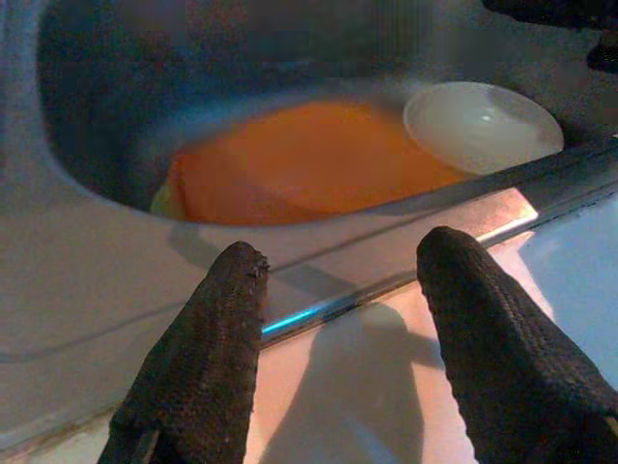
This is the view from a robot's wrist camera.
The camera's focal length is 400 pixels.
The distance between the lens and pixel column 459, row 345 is 0.08 m.
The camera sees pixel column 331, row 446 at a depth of 0.10 m.
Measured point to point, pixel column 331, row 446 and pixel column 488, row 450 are 0.05 m apart.
